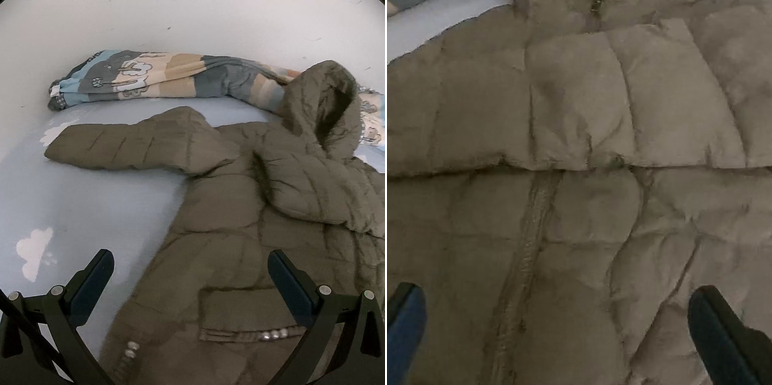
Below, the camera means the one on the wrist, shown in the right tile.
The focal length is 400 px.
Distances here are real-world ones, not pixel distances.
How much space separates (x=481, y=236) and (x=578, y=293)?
2.94 inches

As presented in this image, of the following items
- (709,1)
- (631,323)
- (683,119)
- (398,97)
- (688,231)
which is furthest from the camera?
(709,1)

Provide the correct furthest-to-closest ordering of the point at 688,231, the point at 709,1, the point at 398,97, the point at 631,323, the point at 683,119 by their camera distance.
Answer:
the point at 709,1 → the point at 398,97 → the point at 683,119 → the point at 688,231 → the point at 631,323

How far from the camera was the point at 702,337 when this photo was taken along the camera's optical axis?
0.331 feet

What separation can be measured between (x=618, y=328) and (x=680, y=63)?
0.202 meters

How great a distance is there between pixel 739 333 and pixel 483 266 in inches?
6.73

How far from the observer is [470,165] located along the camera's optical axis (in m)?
0.266

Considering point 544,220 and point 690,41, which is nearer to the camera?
point 544,220

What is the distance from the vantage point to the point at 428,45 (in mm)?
454

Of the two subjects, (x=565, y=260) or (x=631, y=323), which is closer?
(x=631, y=323)

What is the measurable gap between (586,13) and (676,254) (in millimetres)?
319

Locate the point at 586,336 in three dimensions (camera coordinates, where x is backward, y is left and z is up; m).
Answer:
(-0.192, -0.004, -0.072)

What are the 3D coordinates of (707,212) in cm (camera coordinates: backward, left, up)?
(-22.3, -7.4, -1.2)

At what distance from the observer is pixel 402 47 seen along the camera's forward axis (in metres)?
0.526

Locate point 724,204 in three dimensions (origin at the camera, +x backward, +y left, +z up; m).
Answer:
(-0.223, -0.085, -0.007)

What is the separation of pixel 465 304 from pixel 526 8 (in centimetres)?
34.8

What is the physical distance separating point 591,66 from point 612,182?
10.4cm

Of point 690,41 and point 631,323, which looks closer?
point 631,323

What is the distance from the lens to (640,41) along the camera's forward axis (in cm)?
31.5

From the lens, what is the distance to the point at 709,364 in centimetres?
9.4

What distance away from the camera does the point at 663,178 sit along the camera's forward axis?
24.5 centimetres

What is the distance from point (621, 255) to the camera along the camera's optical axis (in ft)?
0.716

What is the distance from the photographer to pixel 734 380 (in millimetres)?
79
